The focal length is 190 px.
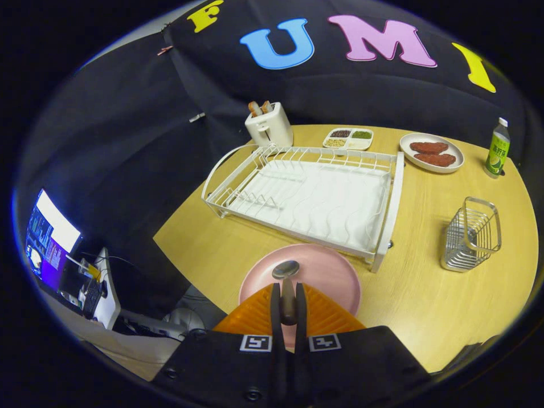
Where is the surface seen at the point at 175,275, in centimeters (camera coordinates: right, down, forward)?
(-70.4, 57.0, 111.9)

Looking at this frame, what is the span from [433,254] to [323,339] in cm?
29.1

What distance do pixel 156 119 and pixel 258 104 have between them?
56.0 cm

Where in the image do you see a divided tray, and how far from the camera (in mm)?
(348, 138), 532 mm

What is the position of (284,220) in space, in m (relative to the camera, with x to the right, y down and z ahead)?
(0.027, 0.040, 0.399)

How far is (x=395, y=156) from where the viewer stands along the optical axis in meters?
0.306

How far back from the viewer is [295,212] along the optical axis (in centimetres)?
40.3

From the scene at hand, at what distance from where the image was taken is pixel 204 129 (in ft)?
3.184

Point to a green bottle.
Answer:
(497, 148)

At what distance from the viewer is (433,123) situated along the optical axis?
0.448 metres

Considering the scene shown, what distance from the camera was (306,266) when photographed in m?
0.292

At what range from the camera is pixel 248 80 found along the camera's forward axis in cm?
70.6

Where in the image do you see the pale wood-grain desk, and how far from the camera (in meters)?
[422,295], 0.176 meters

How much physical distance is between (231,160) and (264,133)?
0.844ft

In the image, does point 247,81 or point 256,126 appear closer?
point 256,126

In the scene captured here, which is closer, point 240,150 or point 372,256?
point 372,256

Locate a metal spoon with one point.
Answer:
[286, 278]

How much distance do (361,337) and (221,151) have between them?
1.159 m

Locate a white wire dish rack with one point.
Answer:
(308, 195)

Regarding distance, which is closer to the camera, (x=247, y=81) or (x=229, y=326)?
(x=229, y=326)

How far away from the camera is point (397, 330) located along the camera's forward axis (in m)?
0.156

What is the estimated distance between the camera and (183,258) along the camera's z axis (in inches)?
17.26

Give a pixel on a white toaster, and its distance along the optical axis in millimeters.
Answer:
[269, 127], 538 millimeters
